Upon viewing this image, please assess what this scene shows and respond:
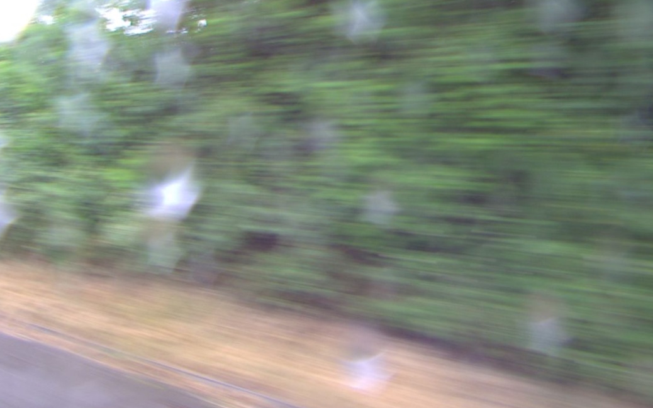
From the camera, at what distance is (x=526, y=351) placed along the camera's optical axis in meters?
4.42

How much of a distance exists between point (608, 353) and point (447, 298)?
53.6 inches

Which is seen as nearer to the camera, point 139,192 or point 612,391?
point 612,391

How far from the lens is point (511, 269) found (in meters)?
5.11

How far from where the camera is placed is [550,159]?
17.7ft

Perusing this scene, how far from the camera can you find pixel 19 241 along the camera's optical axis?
9071 millimetres

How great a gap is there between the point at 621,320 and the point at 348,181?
9.48 ft

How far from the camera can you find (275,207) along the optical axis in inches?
253

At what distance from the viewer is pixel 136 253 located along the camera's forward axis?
7687 mm

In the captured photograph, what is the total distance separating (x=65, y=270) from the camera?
23.0ft

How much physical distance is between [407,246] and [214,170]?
3427mm

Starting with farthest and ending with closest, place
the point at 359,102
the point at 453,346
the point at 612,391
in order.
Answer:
the point at 359,102 → the point at 453,346 → the point at 612,391

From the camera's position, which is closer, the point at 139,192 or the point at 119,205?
the point at 139,192

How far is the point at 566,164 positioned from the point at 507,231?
683 mm

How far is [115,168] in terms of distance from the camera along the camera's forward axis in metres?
8.26

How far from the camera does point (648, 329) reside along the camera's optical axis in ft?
13.8

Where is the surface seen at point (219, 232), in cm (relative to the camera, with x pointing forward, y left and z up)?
(614, 104, -27)

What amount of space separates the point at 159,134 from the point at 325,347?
3.56 metres

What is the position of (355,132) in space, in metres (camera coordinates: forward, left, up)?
(5.75, -0.27, 0.62)

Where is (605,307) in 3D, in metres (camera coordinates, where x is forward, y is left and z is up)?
(4.32, -2.00, -0.71)

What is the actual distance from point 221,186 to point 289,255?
47.3 inches

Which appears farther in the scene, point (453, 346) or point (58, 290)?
point (58, 290)

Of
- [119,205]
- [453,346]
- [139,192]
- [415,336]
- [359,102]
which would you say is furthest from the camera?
[119,205]
